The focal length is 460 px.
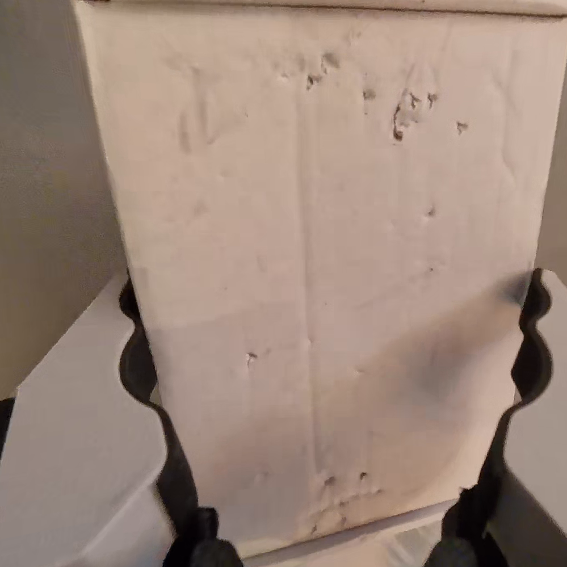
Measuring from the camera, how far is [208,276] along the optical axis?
10.6 centimetres

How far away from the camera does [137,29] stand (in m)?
0.088

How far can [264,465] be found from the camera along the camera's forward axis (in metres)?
0.125

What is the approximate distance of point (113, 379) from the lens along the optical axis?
0.295 ft

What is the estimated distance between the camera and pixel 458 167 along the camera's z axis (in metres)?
0.107

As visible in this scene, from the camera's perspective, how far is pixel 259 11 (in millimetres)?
91

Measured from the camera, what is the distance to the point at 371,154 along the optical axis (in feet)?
0.338

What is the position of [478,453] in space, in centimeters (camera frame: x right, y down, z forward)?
(6.4, 5.6, 13.9)

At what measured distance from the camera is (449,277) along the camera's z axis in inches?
4.59

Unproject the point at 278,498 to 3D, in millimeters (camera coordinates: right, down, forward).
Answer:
(0, 62, 130)

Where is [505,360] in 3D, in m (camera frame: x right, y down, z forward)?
(0.068, 0.023, 0.129)

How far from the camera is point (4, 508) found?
6.8 cm
